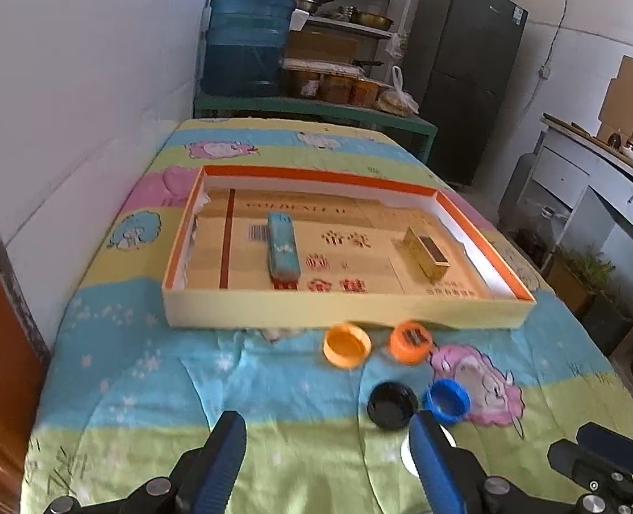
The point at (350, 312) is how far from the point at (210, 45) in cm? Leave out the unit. 105.7
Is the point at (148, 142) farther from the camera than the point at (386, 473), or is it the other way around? point at (148, 142)
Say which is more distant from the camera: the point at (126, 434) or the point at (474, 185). point at (474, 185)
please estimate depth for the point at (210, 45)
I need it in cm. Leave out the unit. 92.0
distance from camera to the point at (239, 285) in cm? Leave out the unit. 26.3
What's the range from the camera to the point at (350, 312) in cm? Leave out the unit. 23.4
